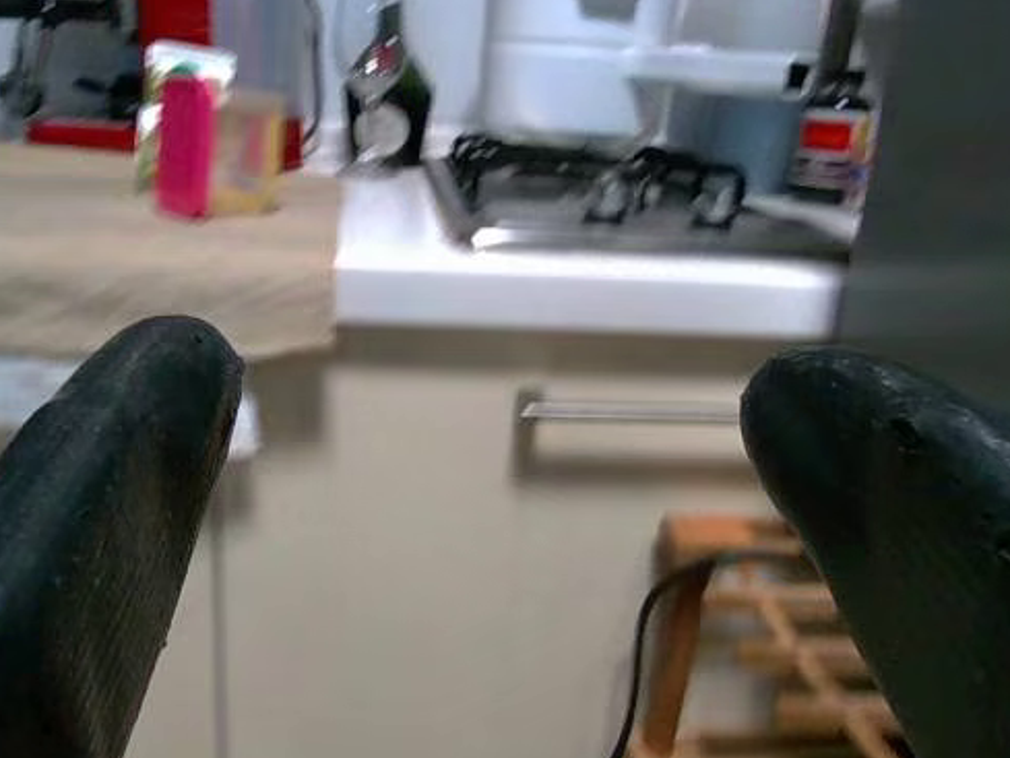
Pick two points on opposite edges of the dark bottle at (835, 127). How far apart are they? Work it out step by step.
Physical size ≈ 13.3 cm
Opposite edges: (820, 201), (848, 71)
Size in pixels = √((848 - 820)² + (201 - 71)²) = 133 px
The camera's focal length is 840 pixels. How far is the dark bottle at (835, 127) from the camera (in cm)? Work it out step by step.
Depth = focal length × physical size / size in pixels = 840 × 13.3 / 133 = 84.0 cm
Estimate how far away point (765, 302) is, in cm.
50.4
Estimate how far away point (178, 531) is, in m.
0.086
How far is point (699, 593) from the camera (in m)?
0.536
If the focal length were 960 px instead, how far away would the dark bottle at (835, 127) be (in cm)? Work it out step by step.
Depth = focal length × physical size / size in pixels = 960 × 13.3 / 133 = 96.0 cm
